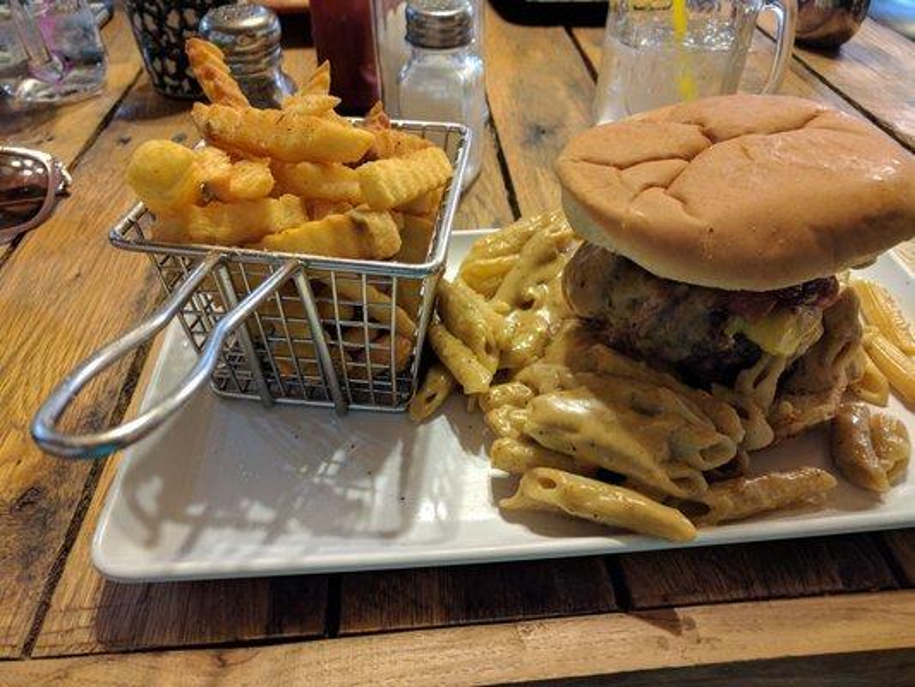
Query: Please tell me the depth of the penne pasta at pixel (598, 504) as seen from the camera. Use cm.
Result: roughly 29.2 cm
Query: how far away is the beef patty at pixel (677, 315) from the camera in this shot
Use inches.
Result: roughly 13.0 in
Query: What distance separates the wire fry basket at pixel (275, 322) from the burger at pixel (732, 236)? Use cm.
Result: roughly 15.1 cm
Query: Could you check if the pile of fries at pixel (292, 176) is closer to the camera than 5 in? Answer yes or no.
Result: no
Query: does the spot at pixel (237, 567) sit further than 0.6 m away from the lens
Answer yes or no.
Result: no
